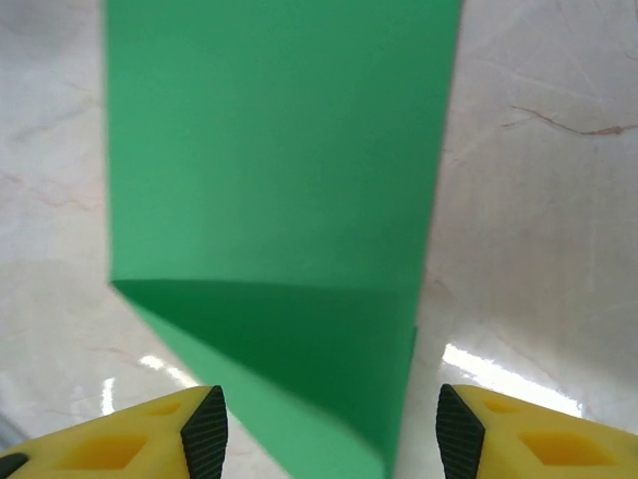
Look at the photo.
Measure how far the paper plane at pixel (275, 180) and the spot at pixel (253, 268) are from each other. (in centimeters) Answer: 3.3 cm
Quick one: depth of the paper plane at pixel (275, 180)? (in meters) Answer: 0.144 m
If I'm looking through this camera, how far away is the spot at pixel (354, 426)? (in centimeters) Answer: 14.6 cm
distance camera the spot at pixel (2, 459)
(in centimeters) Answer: 6.3 cm
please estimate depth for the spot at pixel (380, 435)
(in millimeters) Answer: 142 mm
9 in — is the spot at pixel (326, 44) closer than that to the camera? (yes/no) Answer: Yes
